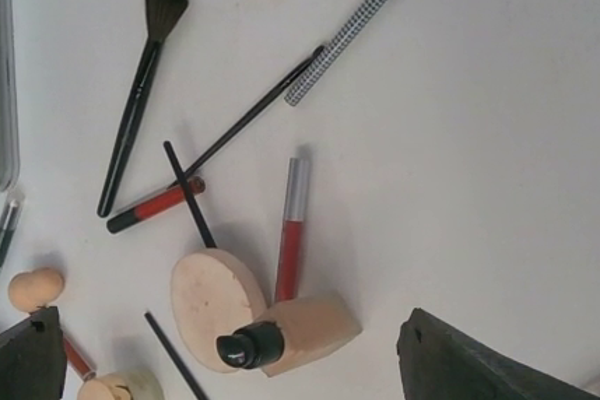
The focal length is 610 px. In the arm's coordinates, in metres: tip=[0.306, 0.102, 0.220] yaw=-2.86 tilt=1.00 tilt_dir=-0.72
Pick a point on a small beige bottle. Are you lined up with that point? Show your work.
Small beige bottle: pixel (305, 326)
Spot straight below the gripper: (498, 249)
Error right in the image ≈ -0.088 m
Error up in the image ≈ -0.045 m
Image right, in the arm's axes = (cos(yaw), sin(yaw)) = (cos(-2.86), sin(-2.86)) = (-0.961, -0.278)
Image up, in the arm's axes = (-sin(yaw), cos(yaw)) = (0.278, -0.961)
Move = error right × image right + error up × image up = -0.088 × (-0.961, -0.278) + (-0.045) × (0.278, -0.961) = (0.072, 0.068) m
Goal = tip + move = (0.306, 0.102) + (0.072, 0.068) = (0.378, 0.170) m
Distance to move = √(0.072² + 0.068²) = 0.099 m
Lined up (within 0.02 m)? 0.099 ≥ 0.02, so no
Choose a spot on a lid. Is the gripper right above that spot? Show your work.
Lid: pixel (252, 347)
Spot straight below the gripper: (498, 249)
Error right in the image ≈ -0.092 m
Error up in the image ≈ -0.049 m
Image right, in the arm's axes = (cos(yaw), sin(yaw)) = (cos(-2.86), sin(-2.86)) = (-0.961, -0.278)
Image up, in the arm's axes = (-sin(yaw), cos(yaw)) = (0.278, -0.961)
Move = error right × image right + error up × image up = -0.092 × (-0.961, -0.278) + (-0.049) × (0.278, -0.961) = (0.075, 0.073) m
Goal = tip + move = (0.306, 0.102) + (0.075, 0.073) = (0.381, 0.175) m
Distance to move = √(0.075² + 0.073²) = 0.105 m
Lined up (within 0.02 m)? 0.105 ≥ 0.02, so no
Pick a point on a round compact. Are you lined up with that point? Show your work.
Round compact: pixel (218, 301)
Spot straight below the gripper: (498, 249)
Error right in the image ≈ -0.174 m
Error up in the image ≈ -0.045 m
Image right, in the arm's axes = (cos(yaw), sin(yaw)) = (cos(-2.86), sin(-2.86)) = (-0.961, -0.278)
Image up, in the arm's axes = (-sin(yaw), cos(yaw)) = (0.278, -0.961)
Move = error right × image right + error up × image up = -0.174 × (-0.961, -0.278) + (-0.045) × (0.278, -0.961) = (0.155, 0.092) m
Goal = tip + move = (0.306, 0.102) + (0.155, 0.092) = (0.461, 0.194) m
Distance to move = √(0.155² + 0.092²) = 0.180 m
Lined up (within 0.02 m)? 0.180 ≥ 0.02, so no
